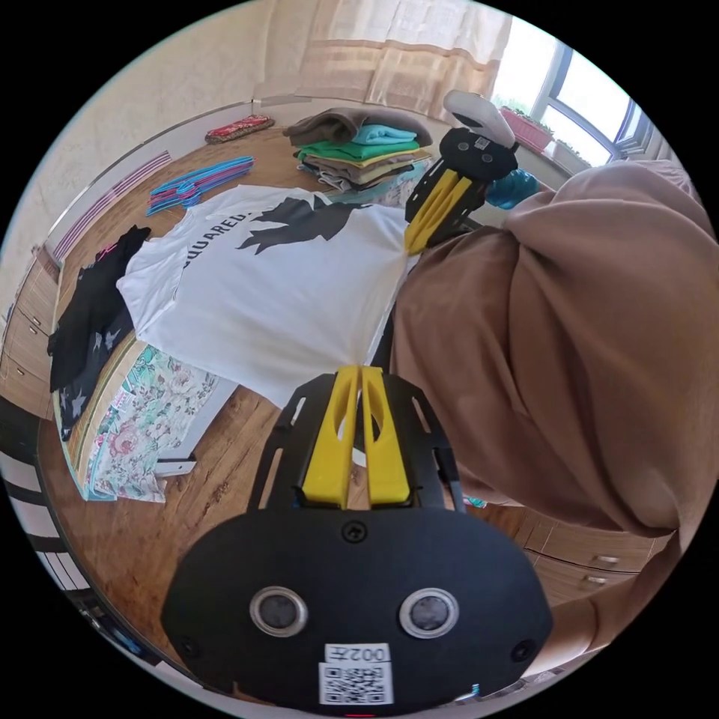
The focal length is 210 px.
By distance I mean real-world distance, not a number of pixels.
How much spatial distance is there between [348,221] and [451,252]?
25.4cm

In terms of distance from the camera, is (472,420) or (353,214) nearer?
(472,420)

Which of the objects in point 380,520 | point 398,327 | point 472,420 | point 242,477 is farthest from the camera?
point 242,477

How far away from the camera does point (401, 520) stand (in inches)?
1.89

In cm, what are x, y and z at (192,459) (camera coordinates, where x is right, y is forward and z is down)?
(-80.0, 73.8, 43.5)

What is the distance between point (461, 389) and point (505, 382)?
0.132 ft

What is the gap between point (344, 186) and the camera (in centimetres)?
57.3

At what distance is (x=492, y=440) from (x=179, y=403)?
2.443 feet

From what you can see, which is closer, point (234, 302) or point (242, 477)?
point (234, 302)

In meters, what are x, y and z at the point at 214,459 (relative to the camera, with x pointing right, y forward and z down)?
(-0.699, 0.789, 0.435)

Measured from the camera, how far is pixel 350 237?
1.246 ft

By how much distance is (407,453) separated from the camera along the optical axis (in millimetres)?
73

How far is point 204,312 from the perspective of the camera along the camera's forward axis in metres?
0.33

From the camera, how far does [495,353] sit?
15.5 cm

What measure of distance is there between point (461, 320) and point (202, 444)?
3.742 feet

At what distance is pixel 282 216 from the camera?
1.490 feet

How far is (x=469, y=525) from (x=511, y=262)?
23.5 centimetres

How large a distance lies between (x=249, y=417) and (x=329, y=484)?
991mm

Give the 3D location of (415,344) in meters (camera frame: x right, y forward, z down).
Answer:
(0.056, 0.224, -0.024)

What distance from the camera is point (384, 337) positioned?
0.26 m

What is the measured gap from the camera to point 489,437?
15.9 centimetres

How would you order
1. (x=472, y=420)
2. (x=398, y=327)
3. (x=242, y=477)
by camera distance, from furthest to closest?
(x=242, y=477), (x=398, y=327), (x=472, y=420)

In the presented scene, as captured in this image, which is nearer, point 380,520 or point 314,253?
point 380,520
